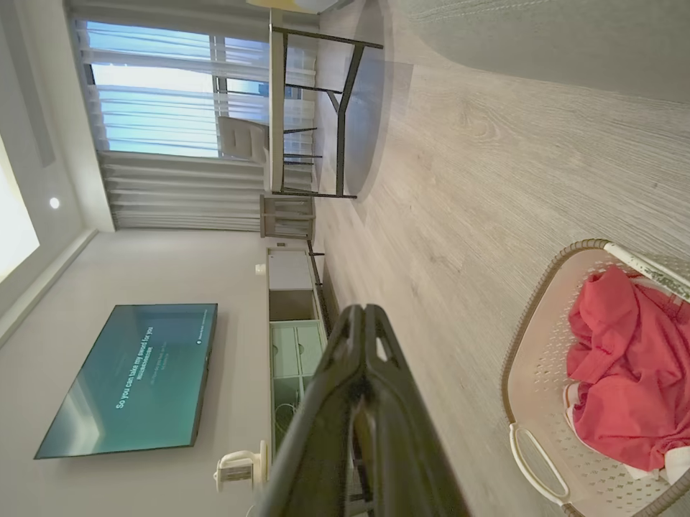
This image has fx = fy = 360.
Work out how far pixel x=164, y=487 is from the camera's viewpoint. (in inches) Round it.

75 inches.

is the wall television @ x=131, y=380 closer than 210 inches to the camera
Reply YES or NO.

YES.

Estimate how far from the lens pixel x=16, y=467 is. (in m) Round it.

1.90 metres.

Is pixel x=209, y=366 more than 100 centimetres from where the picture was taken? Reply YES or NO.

YES.

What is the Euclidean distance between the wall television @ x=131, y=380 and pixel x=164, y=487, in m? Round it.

0.73 metres.

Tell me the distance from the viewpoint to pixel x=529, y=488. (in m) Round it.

0.66 metres.

